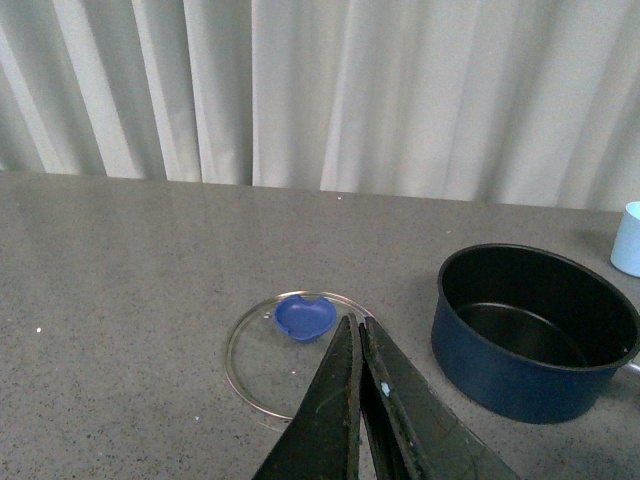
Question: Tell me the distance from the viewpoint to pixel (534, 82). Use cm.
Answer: Roughly 59.6 cm

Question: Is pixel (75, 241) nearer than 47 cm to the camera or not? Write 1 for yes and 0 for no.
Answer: 0

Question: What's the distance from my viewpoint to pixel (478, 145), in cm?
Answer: Roughly 65.0 cm

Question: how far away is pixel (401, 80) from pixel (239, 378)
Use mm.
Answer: Roughly 507 mm

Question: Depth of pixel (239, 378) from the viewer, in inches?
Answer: Roughly 14.9 in

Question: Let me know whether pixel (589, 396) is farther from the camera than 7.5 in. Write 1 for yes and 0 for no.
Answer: 1

